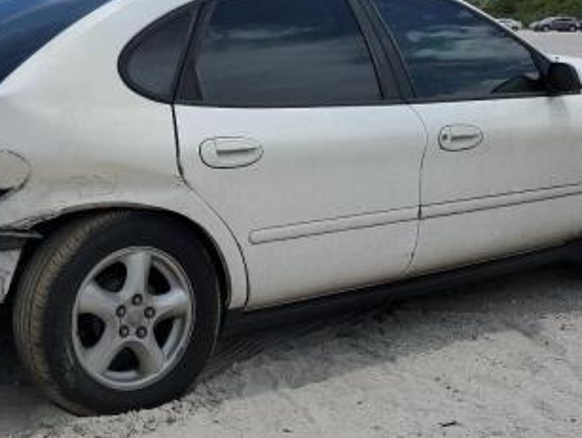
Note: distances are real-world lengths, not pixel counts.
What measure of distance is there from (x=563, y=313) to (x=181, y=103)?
7.68 ft

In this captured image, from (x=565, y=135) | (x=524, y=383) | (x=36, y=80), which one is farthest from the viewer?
(x=565, y=135)

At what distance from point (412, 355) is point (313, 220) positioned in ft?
2.75

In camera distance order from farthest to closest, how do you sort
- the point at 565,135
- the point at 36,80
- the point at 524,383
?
the point at 565,135 > the point at 524,383 > the point at 36,80

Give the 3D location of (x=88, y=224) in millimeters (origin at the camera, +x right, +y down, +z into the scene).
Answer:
(-668, 19, 3472)

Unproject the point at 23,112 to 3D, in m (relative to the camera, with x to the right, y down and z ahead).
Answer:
(-0.86, -0.34, 3.39)

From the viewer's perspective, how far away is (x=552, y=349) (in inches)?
183

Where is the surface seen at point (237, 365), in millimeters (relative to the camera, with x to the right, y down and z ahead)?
(-214, 585, 4278)

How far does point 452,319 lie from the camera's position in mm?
4969

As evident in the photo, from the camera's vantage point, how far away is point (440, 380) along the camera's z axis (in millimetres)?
4246

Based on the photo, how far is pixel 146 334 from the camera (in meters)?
3.66

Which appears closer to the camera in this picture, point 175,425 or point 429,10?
point 175,425

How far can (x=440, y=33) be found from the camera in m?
4.67

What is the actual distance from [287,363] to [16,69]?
1.63 m

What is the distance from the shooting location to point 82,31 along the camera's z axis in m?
3.64

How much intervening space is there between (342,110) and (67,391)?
1.51 m

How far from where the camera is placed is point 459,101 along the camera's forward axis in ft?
15.1

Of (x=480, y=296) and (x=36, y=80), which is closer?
(x=36, y=80)

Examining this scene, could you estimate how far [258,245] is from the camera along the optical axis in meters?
3.88

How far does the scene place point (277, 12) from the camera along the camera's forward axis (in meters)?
4.11

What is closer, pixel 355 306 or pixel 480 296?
pixel 355 306

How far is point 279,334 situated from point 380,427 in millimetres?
975

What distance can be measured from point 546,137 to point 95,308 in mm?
2363
